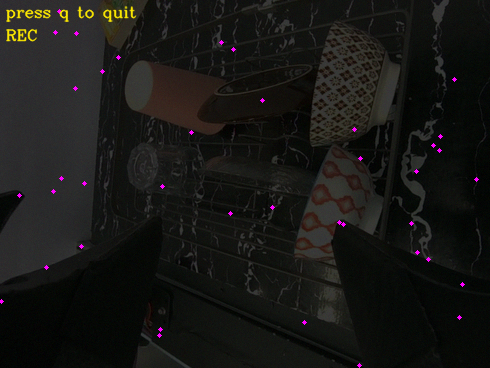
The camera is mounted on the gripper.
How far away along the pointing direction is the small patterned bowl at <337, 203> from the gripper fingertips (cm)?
That'd be 6 cm.

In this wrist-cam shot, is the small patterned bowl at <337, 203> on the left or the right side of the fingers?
I'd say right.

